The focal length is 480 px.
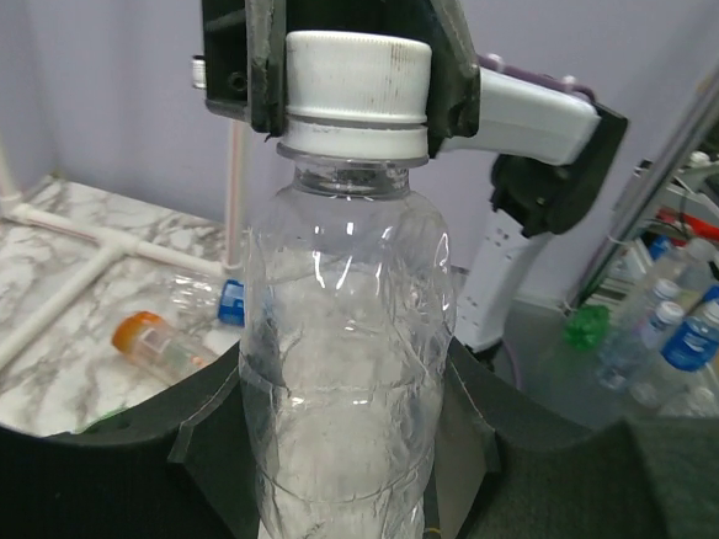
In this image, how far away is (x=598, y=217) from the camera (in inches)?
33.14

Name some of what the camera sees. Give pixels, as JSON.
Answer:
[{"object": "clear bottle", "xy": [347, 379]}]

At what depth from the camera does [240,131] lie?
0.624 meters

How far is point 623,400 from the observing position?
0.792m

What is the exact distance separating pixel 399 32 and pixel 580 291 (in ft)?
3.014

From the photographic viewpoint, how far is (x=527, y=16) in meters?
0.665

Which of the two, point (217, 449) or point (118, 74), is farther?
point (118, 74)

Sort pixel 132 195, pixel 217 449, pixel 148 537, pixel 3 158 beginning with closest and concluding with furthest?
pixel 148 537 → pixel 217 449 → pixel 3 158 → pixel 132 195

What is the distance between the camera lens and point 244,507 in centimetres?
10.3

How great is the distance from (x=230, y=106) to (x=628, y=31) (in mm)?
714

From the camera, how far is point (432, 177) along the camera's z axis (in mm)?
855

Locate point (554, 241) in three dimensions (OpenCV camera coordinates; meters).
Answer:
(0.364, -0.052, 0.887)

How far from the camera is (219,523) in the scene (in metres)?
0.086

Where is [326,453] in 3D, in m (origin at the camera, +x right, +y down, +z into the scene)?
(-0.007, 0.039, 0.101)

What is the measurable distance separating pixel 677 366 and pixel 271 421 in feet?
2.708

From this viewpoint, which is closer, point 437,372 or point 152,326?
point 437,372

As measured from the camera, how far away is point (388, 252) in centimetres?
9.7

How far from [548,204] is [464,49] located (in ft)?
1.268
